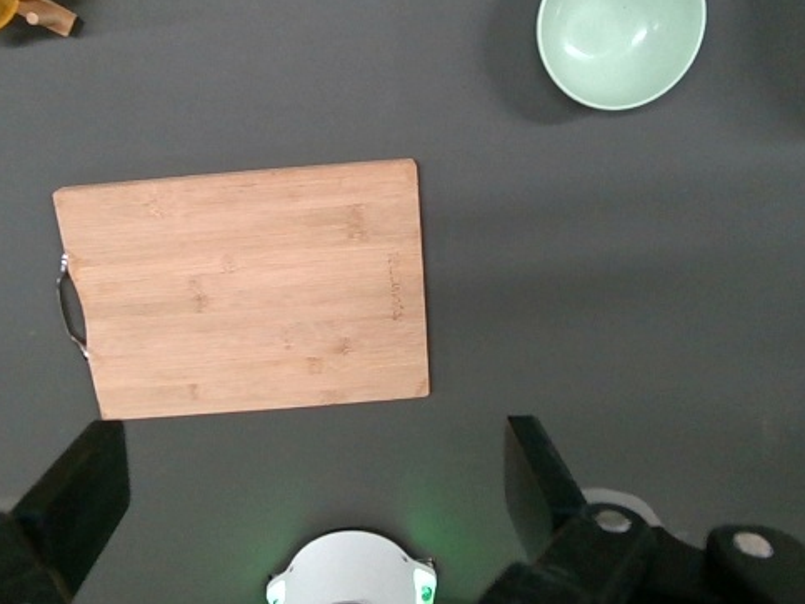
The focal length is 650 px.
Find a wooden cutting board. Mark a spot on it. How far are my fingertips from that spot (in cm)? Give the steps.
Where the fingertips would meet: at (317, 458), depth: about 16.4 cm
Wooden cutting board: at (255, 289), depth: about 61.1 cm
Forward = object depth - fingertip depth = 61.1 - 16.4 = 44.7 cm
Right of the fingertips: about -8.6 cm
Down from the fingertips: about 0.9 cm
Straight-line distance = sqrt(forward^2 + right^2 + down^2) = sqrt(44.7^2 + (-8.6)^2 + 0.9^2) = 45.5 cm
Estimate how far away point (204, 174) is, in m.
0.592
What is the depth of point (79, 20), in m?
0.555
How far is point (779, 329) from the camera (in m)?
0.643
